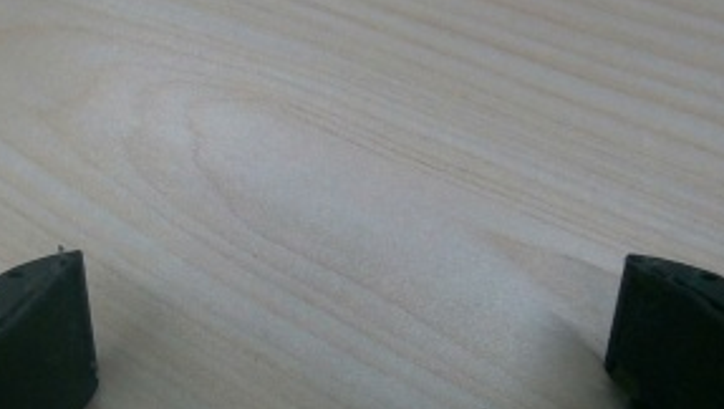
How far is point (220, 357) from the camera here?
94 millimetres

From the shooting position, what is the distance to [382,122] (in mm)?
125

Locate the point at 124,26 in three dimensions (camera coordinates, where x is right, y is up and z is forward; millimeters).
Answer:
(-59, 44, 133)

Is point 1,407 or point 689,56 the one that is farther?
point 689,56

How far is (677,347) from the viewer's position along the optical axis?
76 millimetres

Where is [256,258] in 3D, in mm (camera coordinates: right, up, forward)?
(-21, -11, 105)

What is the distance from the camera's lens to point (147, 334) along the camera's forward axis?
0.095m

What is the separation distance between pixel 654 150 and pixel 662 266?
0.182ft

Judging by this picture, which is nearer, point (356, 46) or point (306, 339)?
point (306, 339)

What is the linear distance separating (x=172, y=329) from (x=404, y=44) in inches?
3.43

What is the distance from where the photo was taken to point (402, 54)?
13.6 centimetres

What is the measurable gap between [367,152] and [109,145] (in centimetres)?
5.6

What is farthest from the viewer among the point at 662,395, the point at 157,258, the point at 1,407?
the point at 157,258

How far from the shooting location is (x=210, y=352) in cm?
9.5

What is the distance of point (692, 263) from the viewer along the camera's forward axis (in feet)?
0.375

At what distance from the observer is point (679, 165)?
12.7 cm

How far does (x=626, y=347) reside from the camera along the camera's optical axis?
3.39 inches

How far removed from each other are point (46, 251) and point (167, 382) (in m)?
0.037

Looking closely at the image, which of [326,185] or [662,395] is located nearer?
[662,395]

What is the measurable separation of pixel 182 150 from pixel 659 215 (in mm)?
100

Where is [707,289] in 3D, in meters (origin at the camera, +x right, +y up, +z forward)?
(0.044, -0.011, 0.074)

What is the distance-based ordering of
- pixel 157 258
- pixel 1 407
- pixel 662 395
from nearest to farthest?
pixel 1 407
pixel 662 395
pixel 157 258

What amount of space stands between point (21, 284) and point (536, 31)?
128 millimetres
